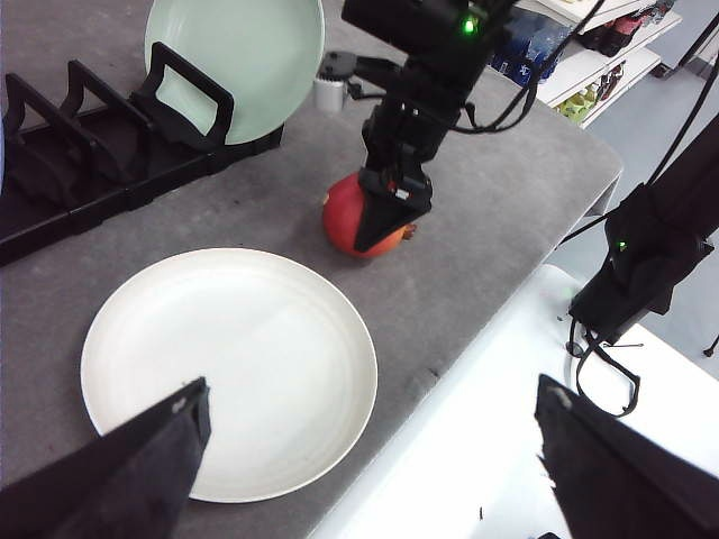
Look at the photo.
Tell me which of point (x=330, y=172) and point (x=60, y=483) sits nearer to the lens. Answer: point (x=60, y=483)
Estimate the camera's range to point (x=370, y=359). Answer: 405 millimetres
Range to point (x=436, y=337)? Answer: 468 millimetres
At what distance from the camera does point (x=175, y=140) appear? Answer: 505 millimetres
